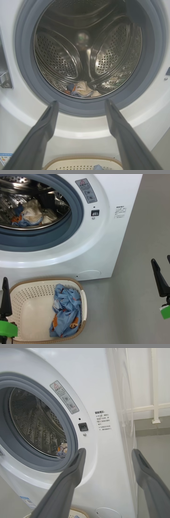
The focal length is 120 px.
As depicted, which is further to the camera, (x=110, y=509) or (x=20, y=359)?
(x=110, y=509)

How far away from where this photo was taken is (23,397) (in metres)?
0.57

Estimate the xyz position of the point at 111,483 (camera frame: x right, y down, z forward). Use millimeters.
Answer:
(78, 149, 329)

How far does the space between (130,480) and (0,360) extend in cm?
44.4

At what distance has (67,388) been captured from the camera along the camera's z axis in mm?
259

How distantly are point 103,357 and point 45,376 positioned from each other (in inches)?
5.46

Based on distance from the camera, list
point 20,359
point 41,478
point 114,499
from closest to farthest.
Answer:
1. point 20,359
2. point 114,499
3. point 41,478

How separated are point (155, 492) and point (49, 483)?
1.584 ft

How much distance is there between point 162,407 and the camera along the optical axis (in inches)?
32.20

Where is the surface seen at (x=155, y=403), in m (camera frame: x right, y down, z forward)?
(0.553, -0.234, 0.820)

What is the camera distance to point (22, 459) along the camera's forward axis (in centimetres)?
46.9

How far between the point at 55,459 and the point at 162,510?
0.47 meters

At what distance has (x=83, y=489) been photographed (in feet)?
1.28

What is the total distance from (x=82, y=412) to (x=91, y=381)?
0.08 metres

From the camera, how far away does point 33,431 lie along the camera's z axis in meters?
0.66

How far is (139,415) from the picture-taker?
3.127 feet

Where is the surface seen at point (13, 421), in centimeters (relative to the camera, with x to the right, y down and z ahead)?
(-27.5, -4.5, 49.2)

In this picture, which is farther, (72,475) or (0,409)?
(0,409)

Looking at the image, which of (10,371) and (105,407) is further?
(10,371)

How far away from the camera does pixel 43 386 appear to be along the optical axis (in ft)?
0.92

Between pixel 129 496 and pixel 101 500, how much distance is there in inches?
3.95

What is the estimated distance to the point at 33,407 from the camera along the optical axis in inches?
26.31

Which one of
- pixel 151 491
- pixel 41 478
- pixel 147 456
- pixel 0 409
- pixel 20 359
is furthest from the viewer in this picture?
pixel 147 456
